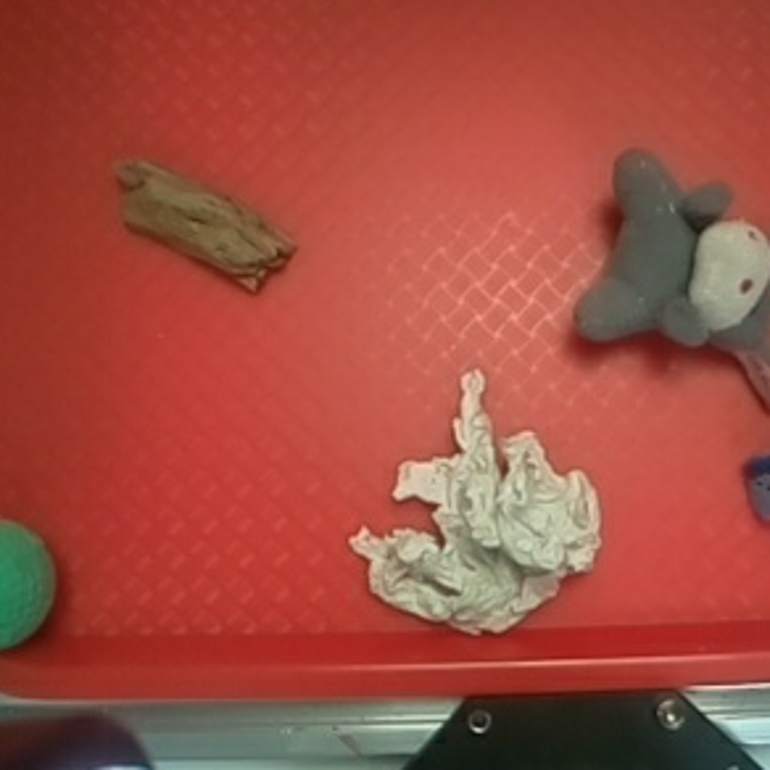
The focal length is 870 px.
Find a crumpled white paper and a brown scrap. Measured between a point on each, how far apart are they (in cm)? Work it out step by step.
Crumpled white paper: pixel (478, 523), depth ≈ 26.7 cm
Brown scrap: pixel (204, 222), depth ≈ 27.6 cm
Offset across the image ≈ 13.0 cm
Depth offset = 27.6 − 26.7 = 0.9 cm
Distance = √(offset across the image² + depth offset²) = √(13.0² + 0.9²) = 13.0 cm
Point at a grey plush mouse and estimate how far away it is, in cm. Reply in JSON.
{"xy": [689, 278], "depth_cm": 25.5}
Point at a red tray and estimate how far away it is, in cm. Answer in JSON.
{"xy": [502, 665], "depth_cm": 26.4}
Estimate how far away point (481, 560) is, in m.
0.27
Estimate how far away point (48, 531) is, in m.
0.28
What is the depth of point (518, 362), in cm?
28.5
